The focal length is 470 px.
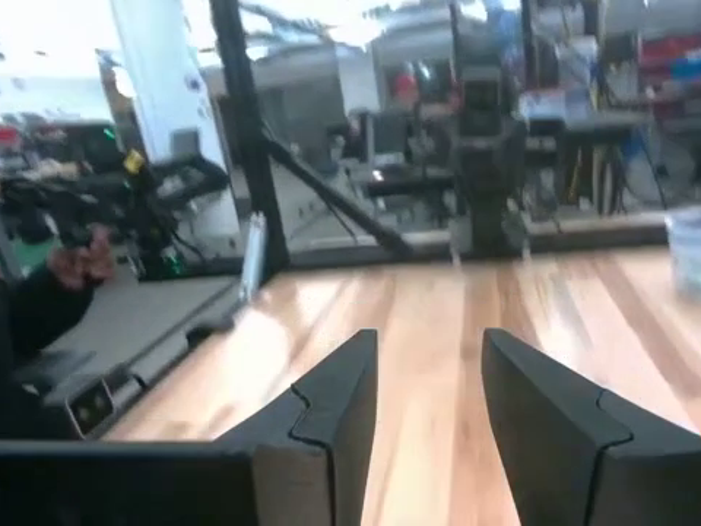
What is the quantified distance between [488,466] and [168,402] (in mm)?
325

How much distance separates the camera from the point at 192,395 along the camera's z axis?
497 mm

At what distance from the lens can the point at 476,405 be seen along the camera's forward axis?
397 mm

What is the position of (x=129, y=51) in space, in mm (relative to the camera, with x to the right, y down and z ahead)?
(-1592, -1527, 3537)

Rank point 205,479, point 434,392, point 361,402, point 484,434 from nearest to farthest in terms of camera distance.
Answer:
1. point 205,479
2. point 361,402
3. point 484,434
4. point 434,392

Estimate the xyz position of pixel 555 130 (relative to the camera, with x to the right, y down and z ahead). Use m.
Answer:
(0.254, -0.163, 0.567)

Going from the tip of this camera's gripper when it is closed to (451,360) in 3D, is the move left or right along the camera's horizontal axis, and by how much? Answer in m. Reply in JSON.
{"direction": "right", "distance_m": 0.085}

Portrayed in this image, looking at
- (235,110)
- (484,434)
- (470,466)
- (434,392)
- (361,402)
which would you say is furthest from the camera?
(235,110)

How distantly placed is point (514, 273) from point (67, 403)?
0.55 m

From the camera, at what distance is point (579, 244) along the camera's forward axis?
70.2 cm

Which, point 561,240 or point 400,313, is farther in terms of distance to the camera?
point 561,240

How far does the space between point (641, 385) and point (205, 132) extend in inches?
162.11

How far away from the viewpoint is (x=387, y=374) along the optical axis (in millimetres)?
471

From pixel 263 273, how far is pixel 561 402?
0.77m

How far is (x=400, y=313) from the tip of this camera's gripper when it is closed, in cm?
50.0

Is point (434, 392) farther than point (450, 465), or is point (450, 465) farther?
point (434, 392)

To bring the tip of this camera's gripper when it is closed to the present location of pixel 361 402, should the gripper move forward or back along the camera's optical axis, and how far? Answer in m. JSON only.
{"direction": "back", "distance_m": 0.029}

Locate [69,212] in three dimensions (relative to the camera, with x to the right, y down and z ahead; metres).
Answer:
(-0.414, -0.074, 0.729)

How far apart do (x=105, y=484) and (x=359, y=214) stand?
0.76 m

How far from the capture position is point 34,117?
358.5 cm

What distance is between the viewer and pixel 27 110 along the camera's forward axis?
3548 millimetres

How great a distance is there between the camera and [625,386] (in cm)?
38.2

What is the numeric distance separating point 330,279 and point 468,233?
23.2 cm

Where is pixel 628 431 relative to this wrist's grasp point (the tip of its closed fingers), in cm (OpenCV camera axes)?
(1.7, 0.3, -4.9)

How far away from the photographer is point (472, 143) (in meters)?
0.55

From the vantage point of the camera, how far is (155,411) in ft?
1.58

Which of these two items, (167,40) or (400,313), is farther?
(167,40)
